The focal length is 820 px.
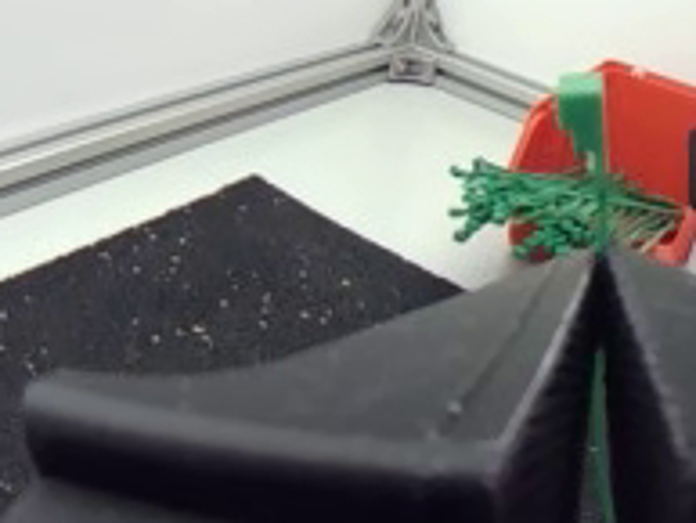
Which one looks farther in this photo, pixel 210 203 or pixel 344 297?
pixel 210 203

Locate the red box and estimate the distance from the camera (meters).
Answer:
[640, 138], 0.721 meters

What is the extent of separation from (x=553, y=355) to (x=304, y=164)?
682mm

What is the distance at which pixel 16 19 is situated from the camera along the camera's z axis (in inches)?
22.38

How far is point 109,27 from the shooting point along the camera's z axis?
2.116 feet

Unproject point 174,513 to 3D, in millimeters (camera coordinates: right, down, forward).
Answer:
(-11, 15, 46)

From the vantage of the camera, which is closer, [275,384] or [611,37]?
[275,384]

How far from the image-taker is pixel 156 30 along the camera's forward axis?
2.253 ft

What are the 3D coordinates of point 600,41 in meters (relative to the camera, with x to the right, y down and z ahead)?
(0.276, -0.241, 0.844)

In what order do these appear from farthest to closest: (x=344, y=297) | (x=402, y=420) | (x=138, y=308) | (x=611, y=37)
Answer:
1. (x=611, y=37)
2. (x=344, y=297)
3. (x=138, y=308)
4. (x=402, y=420)

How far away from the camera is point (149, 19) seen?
2.212 ft

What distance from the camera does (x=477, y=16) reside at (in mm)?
926

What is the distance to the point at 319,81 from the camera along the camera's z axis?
833 millimetres

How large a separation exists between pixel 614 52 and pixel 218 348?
0.577 meters

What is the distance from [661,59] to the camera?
808 millimetres

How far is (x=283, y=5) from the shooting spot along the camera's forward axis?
79.9 cm

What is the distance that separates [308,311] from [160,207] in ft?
0.563

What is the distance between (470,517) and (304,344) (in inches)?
18.45
